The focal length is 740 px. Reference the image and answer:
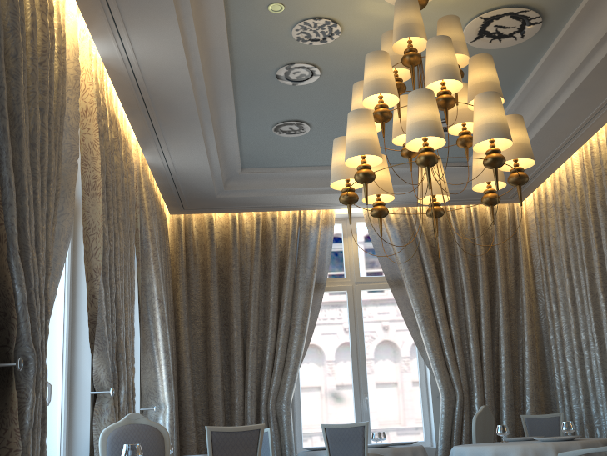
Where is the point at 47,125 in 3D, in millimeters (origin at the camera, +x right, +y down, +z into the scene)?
(-1558, -621, 4536)

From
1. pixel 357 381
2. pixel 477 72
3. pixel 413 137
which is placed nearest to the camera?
pixel 413 137

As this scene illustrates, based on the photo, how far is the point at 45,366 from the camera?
13.7 ft

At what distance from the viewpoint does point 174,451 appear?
26.9 ft

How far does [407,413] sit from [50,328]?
11.5 meters

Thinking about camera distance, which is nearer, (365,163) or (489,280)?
(365,163)

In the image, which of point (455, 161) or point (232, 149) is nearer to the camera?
point (232, 149)

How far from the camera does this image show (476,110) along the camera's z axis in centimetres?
487

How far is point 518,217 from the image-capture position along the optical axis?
34.3 ft

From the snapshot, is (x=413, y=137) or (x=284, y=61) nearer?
(x=413, y=137)

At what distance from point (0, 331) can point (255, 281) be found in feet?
20.2

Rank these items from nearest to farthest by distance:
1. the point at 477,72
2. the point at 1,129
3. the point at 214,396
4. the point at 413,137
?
1. the point at 1,129
2. the point at 413,137
3. the point at 477,72
4. the point at 214,396

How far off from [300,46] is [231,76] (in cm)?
81

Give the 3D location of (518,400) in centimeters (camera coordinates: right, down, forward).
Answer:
(292, 234, 992)

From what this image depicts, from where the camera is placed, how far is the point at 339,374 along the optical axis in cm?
1650

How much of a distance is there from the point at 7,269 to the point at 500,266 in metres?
7.68

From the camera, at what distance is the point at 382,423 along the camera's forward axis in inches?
640

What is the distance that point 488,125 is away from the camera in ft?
15.6

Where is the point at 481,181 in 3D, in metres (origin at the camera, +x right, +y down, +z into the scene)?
(1.34, -0.35, 5.56)

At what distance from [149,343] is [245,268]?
7.25ft

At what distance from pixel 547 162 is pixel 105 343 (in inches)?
225

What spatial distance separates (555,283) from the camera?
373 inches

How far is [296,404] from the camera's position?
999cm
